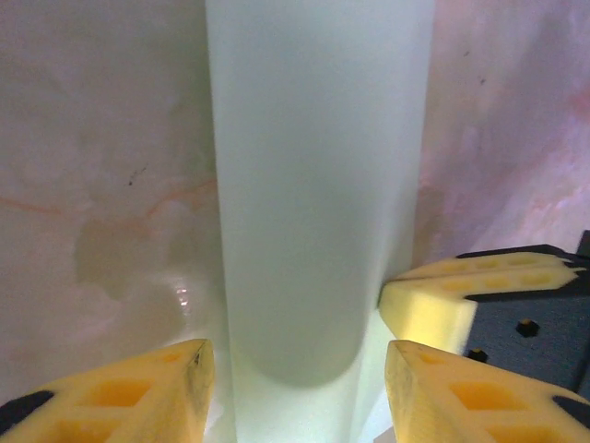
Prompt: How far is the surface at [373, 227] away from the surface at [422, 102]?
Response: About 48 mm

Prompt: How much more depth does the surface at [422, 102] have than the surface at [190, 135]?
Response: About 42 mm

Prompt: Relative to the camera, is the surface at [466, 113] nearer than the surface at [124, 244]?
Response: No

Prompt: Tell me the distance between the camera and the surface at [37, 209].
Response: About 74 mm

